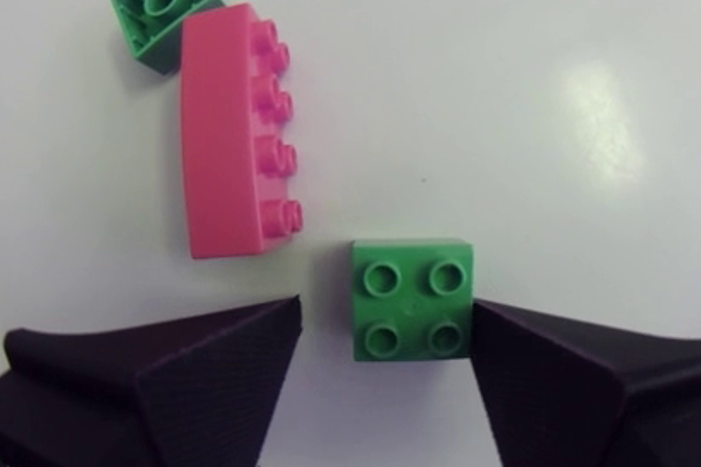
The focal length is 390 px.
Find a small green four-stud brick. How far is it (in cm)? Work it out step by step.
Position in the image: (413, 297)
Endpoints: (351, 301), (472, 299)
Size in pixels = √((472 - 351)² + (301 - 299)²) = 121 px
True size ≈ 3.4 cm
Depth = focal length · true size / size in pixels = 390 · 3.4 / 121 = 11.0 cm
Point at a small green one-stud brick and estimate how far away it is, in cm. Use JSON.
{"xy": [166, 4], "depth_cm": 10.2}
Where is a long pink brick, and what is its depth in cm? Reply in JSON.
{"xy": [229, 135], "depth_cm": 8.4}
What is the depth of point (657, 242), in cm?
11.4
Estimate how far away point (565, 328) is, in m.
0.075
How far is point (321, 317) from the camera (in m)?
0.115
